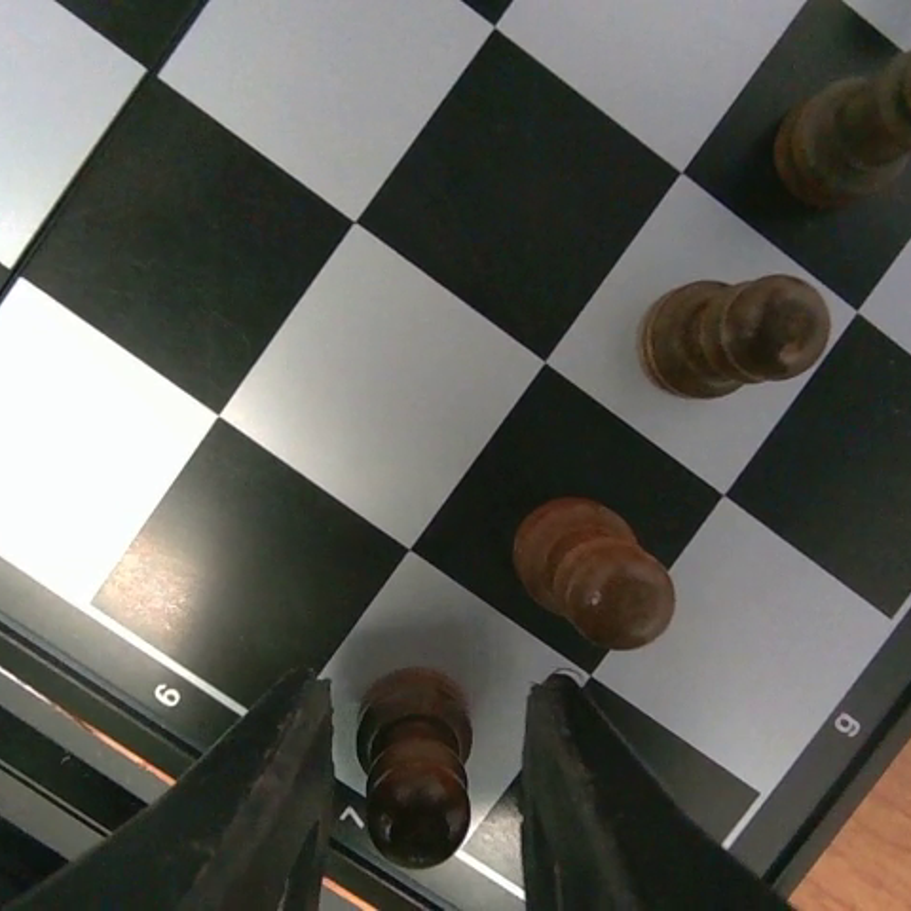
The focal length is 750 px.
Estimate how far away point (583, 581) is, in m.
0.080
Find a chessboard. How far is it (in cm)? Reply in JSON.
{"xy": [234, 308], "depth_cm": 9.9}
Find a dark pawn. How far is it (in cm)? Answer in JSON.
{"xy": [416, 735], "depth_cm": 9.4}
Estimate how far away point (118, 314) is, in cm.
9.8
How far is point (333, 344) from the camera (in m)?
0.100
